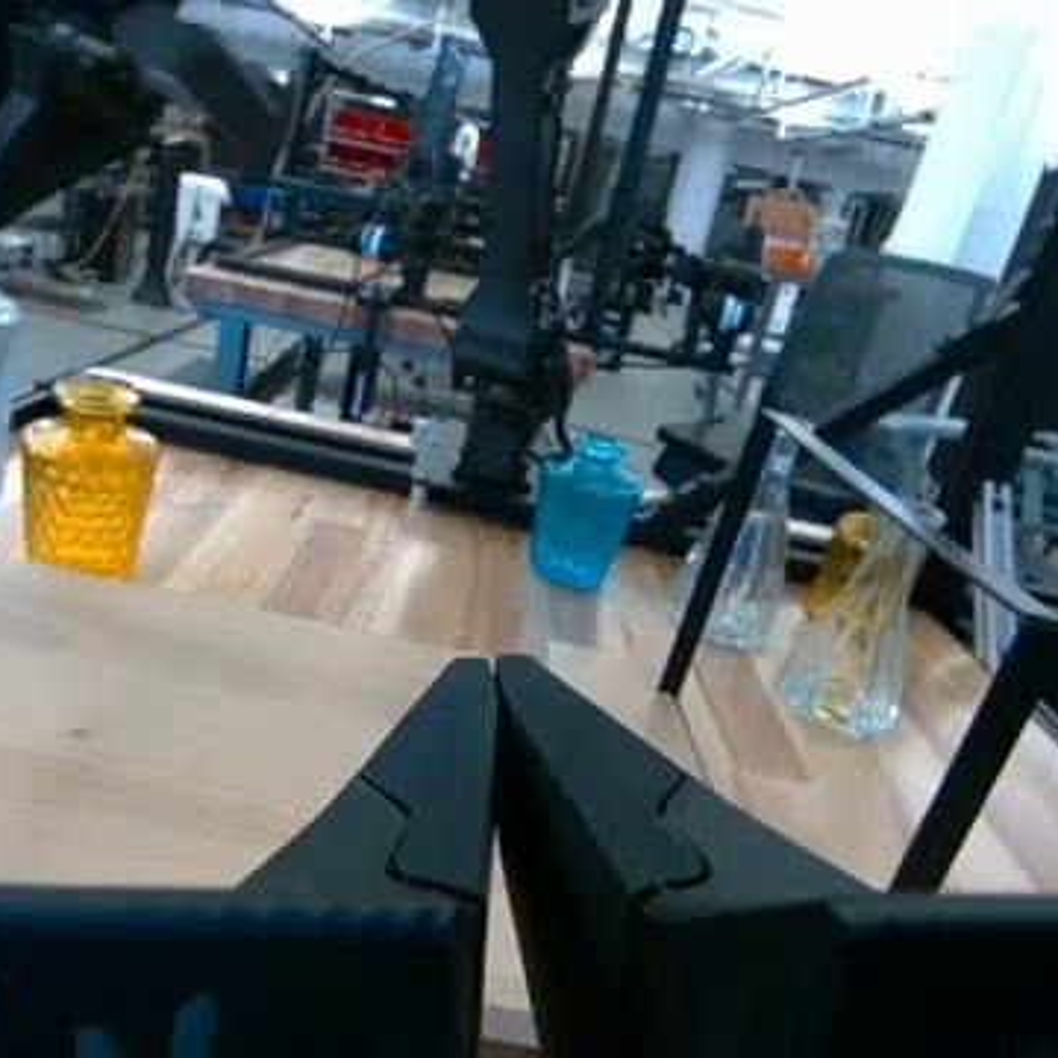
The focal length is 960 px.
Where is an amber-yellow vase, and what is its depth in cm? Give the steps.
Position in the image: (92, 456)
Edge pixels: (24, 479), (151, 479)
Size in the image = 151 - 24 = 127 px
True size ≈ 6.6 cm
Distance = focal length * true size / size in the image = 960 * 6.6 / 127 = 49.9 cm
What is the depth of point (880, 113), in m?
3.544
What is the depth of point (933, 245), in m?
3.591
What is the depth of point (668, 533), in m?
0.772
